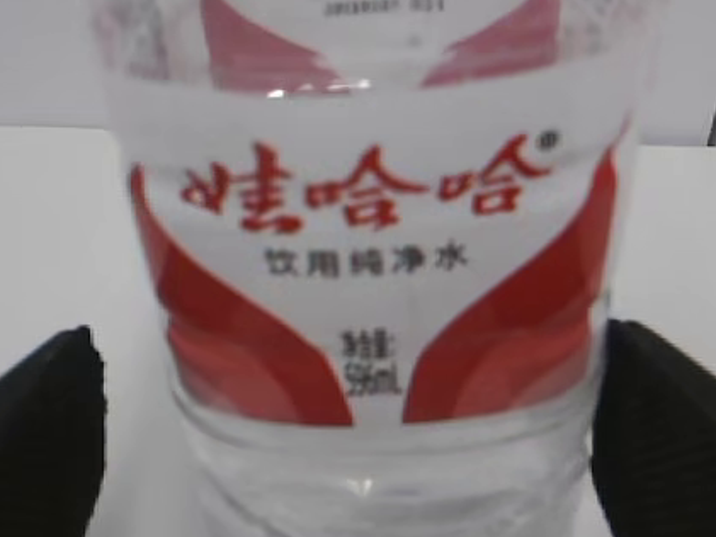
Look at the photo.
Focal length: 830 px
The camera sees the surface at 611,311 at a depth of 24.9 centimeters.
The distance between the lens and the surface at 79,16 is 31.8 centimeters.
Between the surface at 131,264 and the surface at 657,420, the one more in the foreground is the surface at 657,420.
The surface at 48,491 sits 10.4 centimeters from the camera.
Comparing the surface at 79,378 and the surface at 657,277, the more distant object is the surface at 657,277.
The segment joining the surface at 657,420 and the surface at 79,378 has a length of 7.2 centimeters.
